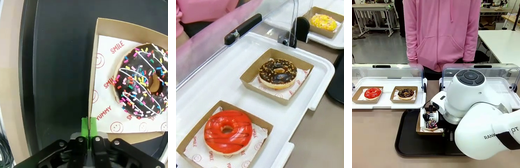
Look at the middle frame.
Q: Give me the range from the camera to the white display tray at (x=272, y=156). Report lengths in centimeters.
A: ~39.8 cm
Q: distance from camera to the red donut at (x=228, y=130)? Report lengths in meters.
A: ~0.410 m
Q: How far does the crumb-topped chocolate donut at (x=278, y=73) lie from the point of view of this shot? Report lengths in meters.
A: ~0.529 m
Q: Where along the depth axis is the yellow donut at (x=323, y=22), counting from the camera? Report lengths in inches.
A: ~27.5 in
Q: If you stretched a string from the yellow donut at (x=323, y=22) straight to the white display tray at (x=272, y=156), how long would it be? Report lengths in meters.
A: ~0.502 m
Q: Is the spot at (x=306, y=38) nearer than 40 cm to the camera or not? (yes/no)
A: No
